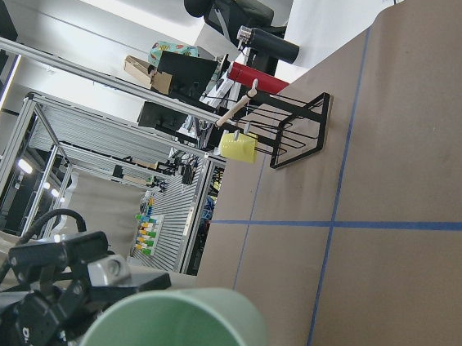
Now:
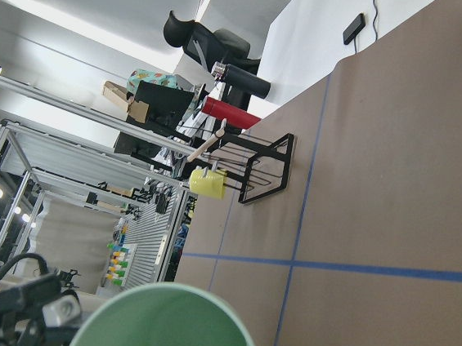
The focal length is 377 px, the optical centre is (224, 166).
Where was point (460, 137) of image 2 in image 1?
out of view
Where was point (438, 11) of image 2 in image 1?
out of view
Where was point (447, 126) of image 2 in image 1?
out of view
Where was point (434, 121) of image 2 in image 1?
out of view
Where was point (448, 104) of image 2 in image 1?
out of view
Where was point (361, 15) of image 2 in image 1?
out of view
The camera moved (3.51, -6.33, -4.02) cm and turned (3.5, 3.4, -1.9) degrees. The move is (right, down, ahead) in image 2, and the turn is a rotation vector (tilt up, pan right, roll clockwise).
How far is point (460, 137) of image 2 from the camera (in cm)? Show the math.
Match in image 1: out of view, so can't triangulate
Depth by eye ≈ 48.7 cm
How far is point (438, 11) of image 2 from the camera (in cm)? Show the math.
Match in image 1: out of view, so can't triangulate
Depth by eye ≈ 61.7 cm
